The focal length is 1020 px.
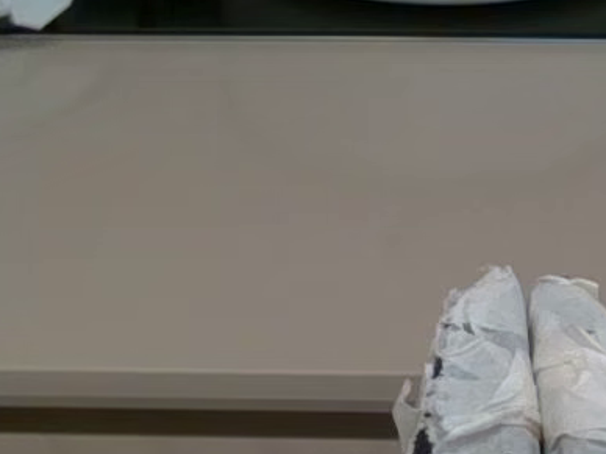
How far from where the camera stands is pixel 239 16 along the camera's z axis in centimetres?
61.2

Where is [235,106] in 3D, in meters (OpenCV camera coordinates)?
(-0.031, -0.059, 0.534)

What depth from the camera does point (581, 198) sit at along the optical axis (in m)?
0.450

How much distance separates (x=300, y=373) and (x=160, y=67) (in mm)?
249

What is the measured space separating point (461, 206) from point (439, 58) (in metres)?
0.134

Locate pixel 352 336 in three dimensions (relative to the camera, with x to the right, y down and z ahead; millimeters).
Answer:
(20, 42, 391)

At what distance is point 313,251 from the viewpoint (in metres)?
0.435

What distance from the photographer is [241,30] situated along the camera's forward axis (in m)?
0.598

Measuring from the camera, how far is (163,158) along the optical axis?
19.78 inches

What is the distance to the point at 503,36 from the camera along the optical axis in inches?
22.65

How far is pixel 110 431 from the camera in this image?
1.325 ft

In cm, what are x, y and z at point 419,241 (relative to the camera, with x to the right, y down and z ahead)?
(5.1, 0.6, 43.4)

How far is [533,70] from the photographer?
544 mm

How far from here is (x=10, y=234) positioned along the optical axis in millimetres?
463
